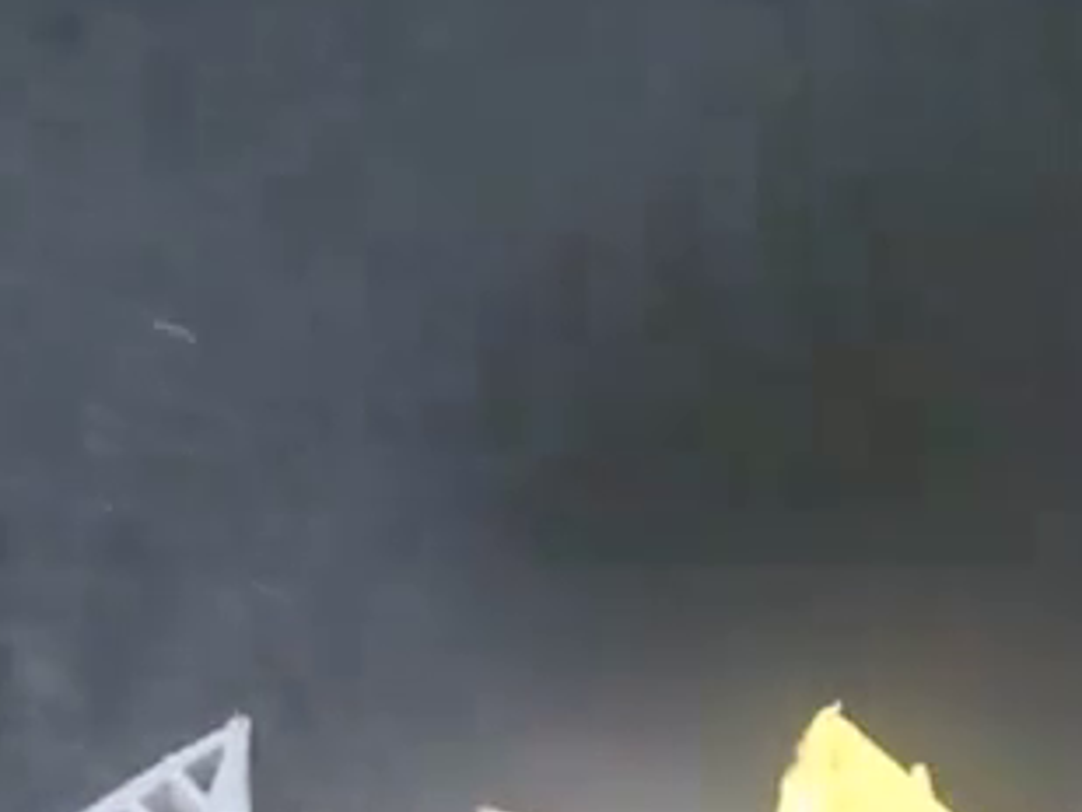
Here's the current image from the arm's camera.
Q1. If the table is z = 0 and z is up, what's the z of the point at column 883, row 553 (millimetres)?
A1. It's 0 mm up.

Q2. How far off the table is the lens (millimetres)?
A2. It's 164 mm up.

